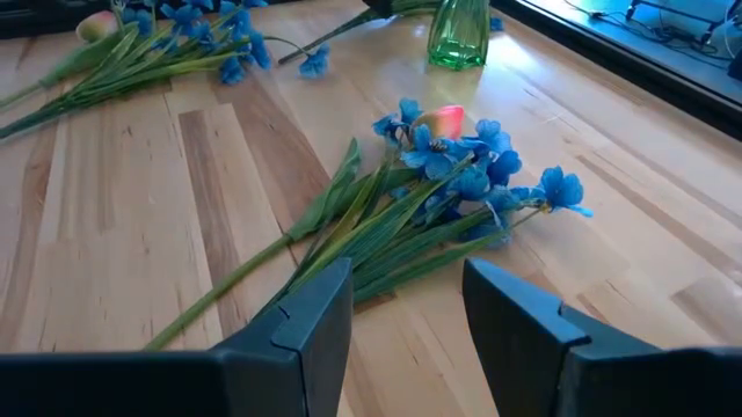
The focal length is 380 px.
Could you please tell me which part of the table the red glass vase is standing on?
The glass vase is green, near the back.
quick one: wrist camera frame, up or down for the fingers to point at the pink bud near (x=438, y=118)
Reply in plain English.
Go up.
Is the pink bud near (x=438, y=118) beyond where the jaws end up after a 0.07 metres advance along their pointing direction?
yes
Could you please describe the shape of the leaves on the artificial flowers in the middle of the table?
The leaves are long, narrow and blade-like.
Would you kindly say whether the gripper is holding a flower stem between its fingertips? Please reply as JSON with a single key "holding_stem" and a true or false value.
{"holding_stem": false}
